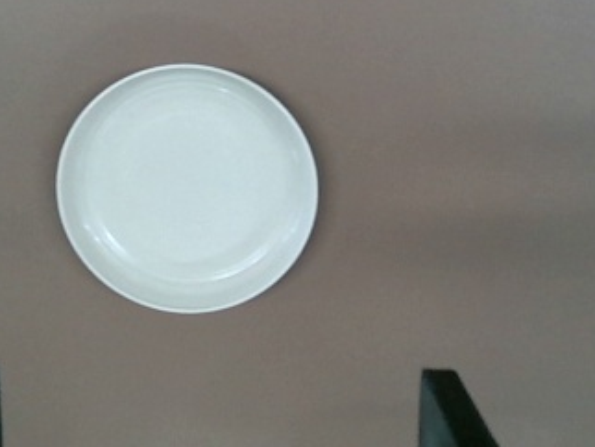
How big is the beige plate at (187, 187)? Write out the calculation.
Physical size ≈ 20.1 cm
Edges: (56, 189), (318, 189)
Size in pixels = 318 - 56 = 262 px
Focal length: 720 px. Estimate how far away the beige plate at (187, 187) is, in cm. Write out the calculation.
Distance = focal length × physical size / size in pixels = 720 × 20.1 / 262 = 55.2 cm
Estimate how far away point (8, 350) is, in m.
0.603
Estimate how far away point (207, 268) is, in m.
0.581
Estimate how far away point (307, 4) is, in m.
0.541
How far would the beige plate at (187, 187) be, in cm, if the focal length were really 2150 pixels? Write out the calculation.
Distance = focal length × physical size / size in pixels = 2150 × 20.1 / 262 = 164.9 cm
